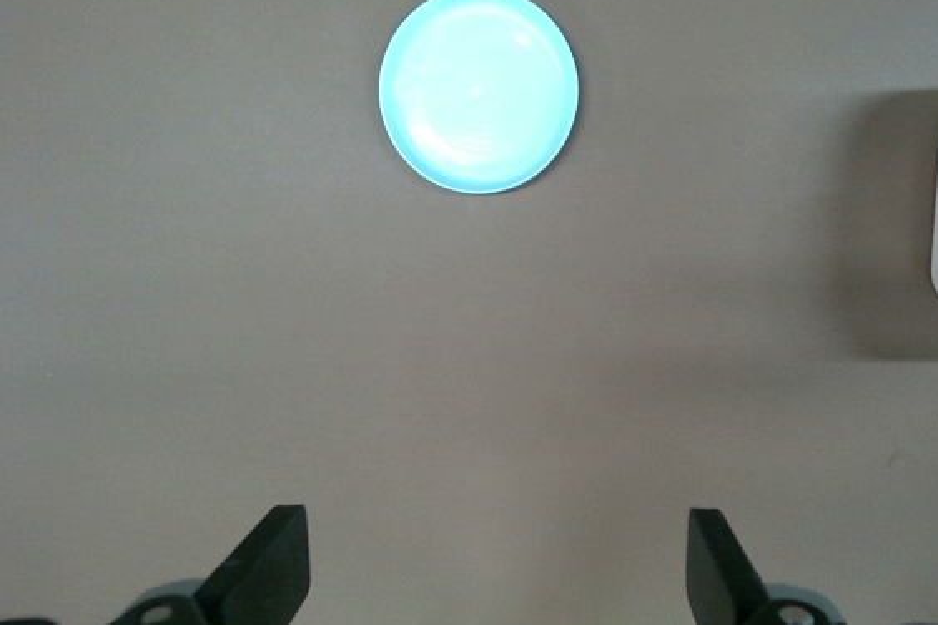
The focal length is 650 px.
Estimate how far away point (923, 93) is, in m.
0.595
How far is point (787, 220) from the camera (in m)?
0.619
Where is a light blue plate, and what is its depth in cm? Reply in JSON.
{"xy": [478, 68], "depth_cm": 60.4}
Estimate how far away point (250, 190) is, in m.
0.637
